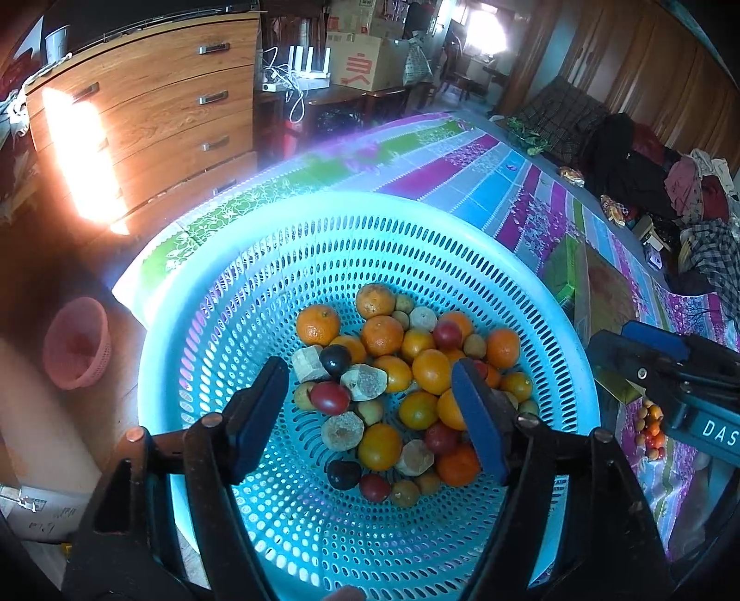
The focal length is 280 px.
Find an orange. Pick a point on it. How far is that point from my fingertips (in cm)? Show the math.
Where the fingertips would meet: at (365, 368), depth ≈ 13.1 cm
Orange: at (317, 324), depth ≈ 24.7 cm
Ahead = object depth - fingertip depth = 24.7 - 13.1 = 11.6 cm
Right of the fingertips ≈ -4.2 cm
Down from the fingertips ≈ -0.8 cm
Distance = √(ahead² + right² + down²) = √(11.6² + (-4.2)² + (-0.8)²) = 12.4 cm
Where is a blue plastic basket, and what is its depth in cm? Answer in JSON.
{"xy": [230, 309], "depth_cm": 19.5}
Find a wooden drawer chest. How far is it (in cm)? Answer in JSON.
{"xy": [160, 96], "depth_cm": 50.4}
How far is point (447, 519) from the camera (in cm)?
17.9
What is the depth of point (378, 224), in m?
0.275
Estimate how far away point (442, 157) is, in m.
0.607
